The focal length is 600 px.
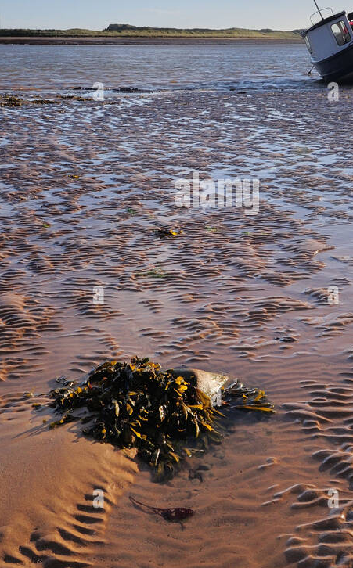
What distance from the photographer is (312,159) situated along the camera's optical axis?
53.2ft

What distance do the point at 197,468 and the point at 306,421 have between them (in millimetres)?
1087

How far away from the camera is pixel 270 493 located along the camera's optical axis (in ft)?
15.0

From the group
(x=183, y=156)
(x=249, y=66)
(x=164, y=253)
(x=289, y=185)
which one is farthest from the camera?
(x=249, y=66)

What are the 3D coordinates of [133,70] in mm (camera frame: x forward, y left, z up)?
(51498, 3764, 18703)

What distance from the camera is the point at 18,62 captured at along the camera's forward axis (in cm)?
5791

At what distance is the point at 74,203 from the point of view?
474 inches

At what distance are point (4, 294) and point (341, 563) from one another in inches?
218

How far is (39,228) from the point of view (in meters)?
10.5

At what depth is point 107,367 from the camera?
5.93 meters

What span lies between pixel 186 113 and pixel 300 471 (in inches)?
896

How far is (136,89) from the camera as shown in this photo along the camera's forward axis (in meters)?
35.1

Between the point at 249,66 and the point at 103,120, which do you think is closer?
the point at 103,120

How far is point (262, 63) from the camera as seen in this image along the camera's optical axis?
65715 mm

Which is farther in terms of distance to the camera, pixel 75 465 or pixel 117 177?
pixel 117 177

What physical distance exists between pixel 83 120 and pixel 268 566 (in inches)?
824

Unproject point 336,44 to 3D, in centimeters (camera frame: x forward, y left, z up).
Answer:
(3610, -1004, 1506)

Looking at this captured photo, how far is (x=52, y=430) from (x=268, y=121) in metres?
20.4

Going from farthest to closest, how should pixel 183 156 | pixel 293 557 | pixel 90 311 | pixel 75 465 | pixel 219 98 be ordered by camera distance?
1. pixel 219 98
2. pixel 183 156
3. pixel 90 311
4. pixel 75 465
5. pixel 293 557

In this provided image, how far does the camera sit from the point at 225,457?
504cm

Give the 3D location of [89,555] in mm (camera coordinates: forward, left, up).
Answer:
(4157, 557, -1753)

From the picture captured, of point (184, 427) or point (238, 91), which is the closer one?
point (184, 427)

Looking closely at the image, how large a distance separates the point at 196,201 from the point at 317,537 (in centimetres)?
873
